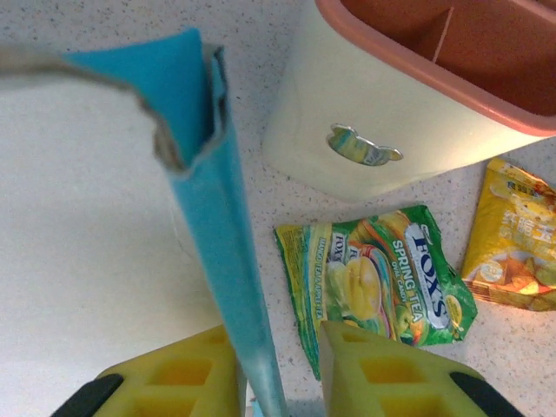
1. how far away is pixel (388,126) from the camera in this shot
Approximately 17.7 centimetres
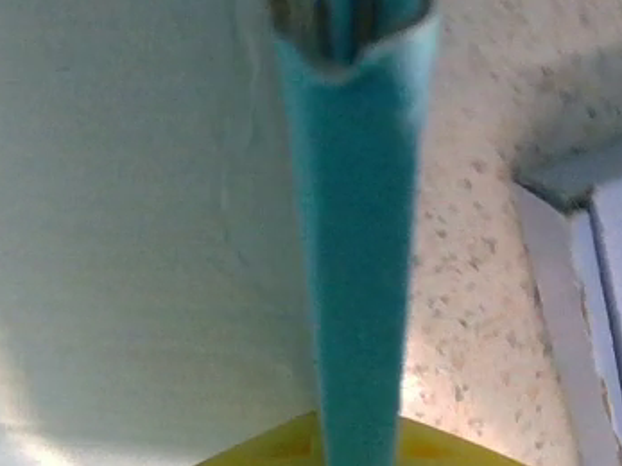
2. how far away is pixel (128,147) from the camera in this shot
Approximately 14.9 centimetres
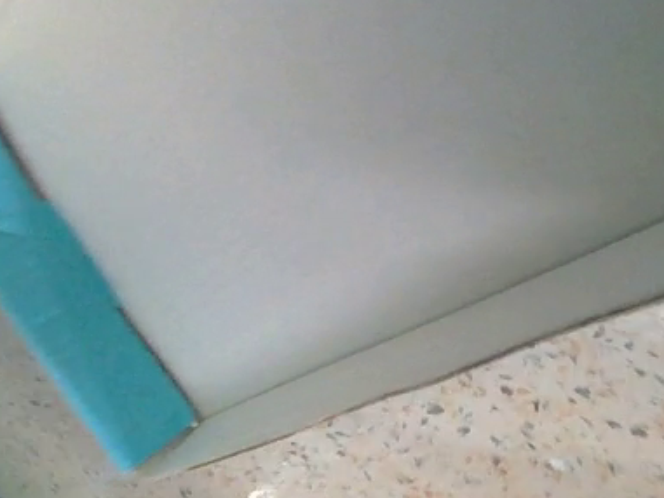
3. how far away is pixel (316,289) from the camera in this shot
Approximately 16.3 centimetres
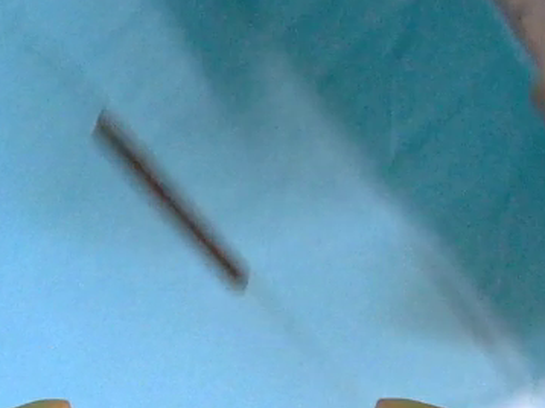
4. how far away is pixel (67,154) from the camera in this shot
Approximately 12.9 centimetres
